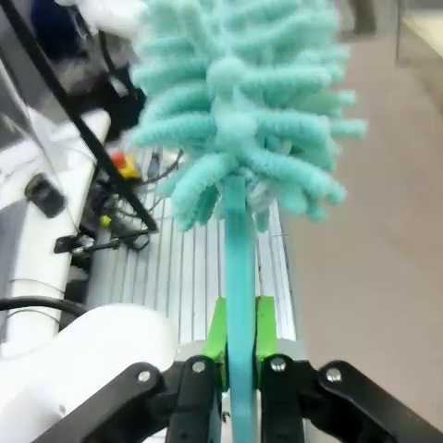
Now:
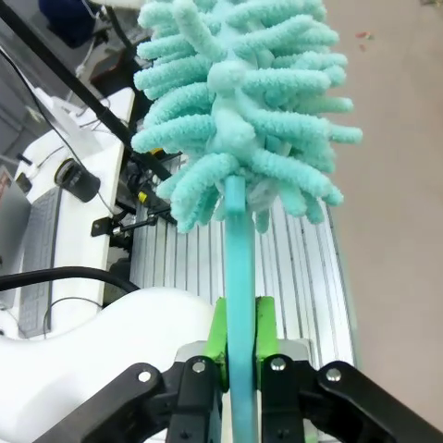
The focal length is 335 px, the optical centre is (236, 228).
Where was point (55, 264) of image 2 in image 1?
[15, 276]
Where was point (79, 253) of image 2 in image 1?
[39, 269]
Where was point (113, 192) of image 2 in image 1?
[79, 211]
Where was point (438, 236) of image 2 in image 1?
[390, 280]
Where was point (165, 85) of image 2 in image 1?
moved
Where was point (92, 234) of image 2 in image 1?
[55, 251]
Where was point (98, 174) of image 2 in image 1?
[67, 191]
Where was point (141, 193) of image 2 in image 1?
[105, 217]
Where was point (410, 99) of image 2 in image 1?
[374, 153]
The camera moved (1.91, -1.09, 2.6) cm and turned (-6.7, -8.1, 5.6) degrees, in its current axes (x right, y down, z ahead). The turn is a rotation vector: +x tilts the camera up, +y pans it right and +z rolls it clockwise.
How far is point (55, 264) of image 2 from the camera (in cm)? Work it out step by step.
Same point in image 1: (15, 276)
Lens distortion: too large to triangulate
Depth by eye ≈ 76.9 cm
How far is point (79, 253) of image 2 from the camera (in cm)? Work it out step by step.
Same point in image 1: (39, 269)
Lens distortion: too large to triangulate
Depth by eye ≈ 75.4 cm
